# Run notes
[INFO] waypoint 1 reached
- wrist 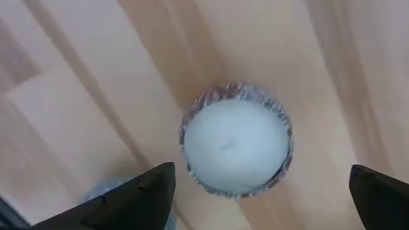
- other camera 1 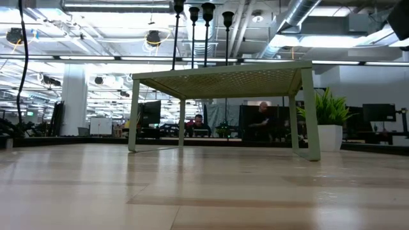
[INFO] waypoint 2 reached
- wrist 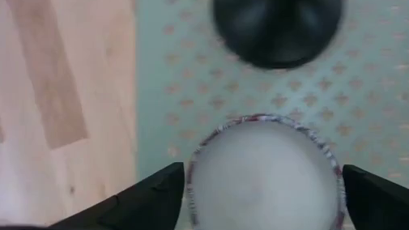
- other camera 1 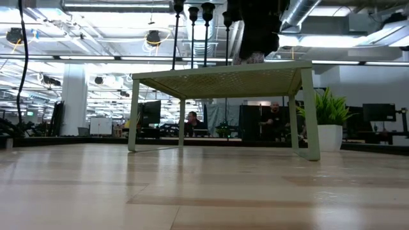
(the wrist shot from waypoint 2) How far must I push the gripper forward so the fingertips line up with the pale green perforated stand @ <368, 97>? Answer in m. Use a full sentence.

Projected onto the approach axis, the distance from the fingertips to the pale green perforated stand @ <368, 97> comes to 0.036 m.

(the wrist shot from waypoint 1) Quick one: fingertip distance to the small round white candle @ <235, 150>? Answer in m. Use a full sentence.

Measured from the fingertips, the small round white candle @ <235, 150> is 0.027 m away.

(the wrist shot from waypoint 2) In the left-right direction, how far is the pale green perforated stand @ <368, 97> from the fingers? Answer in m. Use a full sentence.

The side-to-side move that centers the gripper on the pale green perforated stand @ <368, 97> is 0.056 m to the right.

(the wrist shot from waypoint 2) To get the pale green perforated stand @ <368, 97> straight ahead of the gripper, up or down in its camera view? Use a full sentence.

Judging by the wrist camera, the tool tip reaches alignment with the pale green perforated stand @ <368, 97> by moving up.

